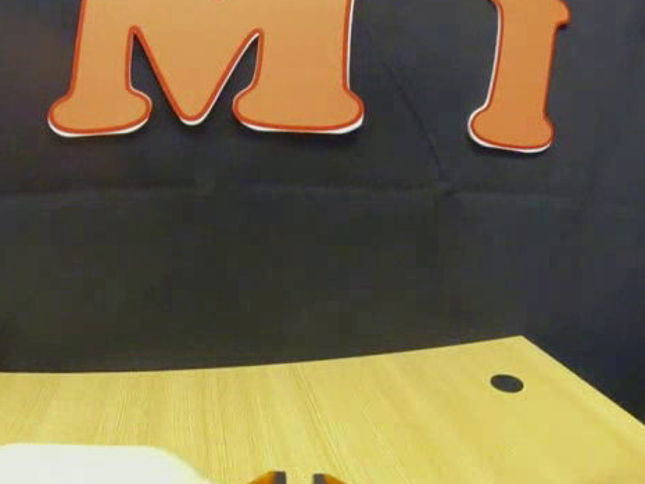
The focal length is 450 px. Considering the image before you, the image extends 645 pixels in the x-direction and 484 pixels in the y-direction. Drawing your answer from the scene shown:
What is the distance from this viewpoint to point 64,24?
39.7 cm

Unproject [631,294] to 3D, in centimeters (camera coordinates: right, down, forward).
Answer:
(69.3, 11.2, 80.2)

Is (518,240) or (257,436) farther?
(518,240)

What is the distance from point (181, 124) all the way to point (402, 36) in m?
0.31

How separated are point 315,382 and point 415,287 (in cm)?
22.4

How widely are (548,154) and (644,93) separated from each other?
1.026ft

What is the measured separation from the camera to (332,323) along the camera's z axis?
25.78 inches

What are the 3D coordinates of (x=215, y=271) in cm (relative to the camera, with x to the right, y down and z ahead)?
(-14.3, 4.3, 57.4)

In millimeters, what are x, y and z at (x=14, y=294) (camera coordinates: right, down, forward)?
(-429, 73, 502)

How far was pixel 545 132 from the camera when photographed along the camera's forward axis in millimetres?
616

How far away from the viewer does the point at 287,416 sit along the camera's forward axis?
53.9cm

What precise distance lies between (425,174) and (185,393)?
1.615 feet

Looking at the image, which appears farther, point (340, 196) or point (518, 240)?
point (518, 240)

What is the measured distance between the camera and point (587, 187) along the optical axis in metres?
0.68

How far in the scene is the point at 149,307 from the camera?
56.8 cm

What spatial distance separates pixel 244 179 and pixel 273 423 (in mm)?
358

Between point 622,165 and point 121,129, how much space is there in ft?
2.71

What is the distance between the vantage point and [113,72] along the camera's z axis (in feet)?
1.44

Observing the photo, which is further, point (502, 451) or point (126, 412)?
point (126, 412)

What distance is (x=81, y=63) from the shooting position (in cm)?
42.2

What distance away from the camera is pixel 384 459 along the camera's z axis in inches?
17.85
